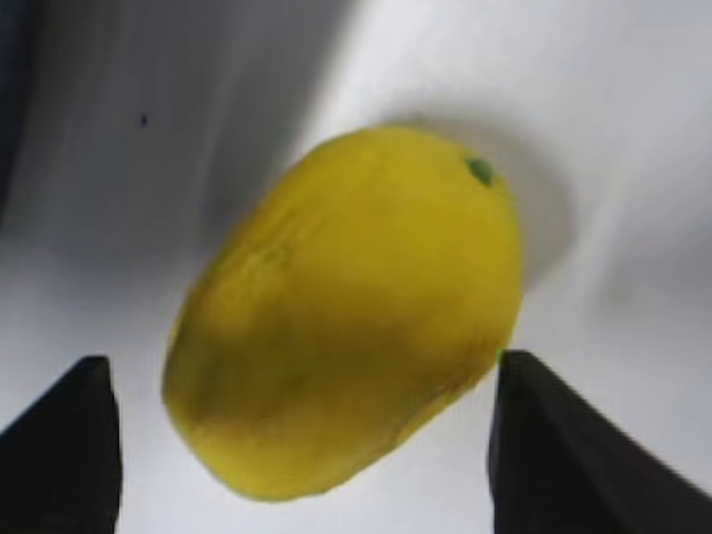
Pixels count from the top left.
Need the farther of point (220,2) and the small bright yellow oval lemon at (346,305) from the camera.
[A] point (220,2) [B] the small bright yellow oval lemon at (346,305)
A

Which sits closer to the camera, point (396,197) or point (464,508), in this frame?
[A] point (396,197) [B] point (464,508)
A

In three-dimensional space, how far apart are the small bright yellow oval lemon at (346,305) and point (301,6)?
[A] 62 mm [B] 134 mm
A

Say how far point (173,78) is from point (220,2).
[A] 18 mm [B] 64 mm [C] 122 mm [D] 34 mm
A

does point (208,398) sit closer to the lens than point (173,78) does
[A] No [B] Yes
B

